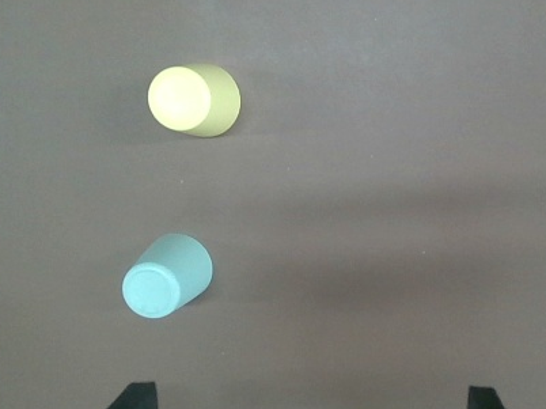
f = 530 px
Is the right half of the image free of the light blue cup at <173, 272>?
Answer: yes
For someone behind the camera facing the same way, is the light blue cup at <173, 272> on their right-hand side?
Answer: no
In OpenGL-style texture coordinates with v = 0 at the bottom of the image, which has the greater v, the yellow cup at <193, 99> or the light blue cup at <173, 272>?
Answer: the yellow cup
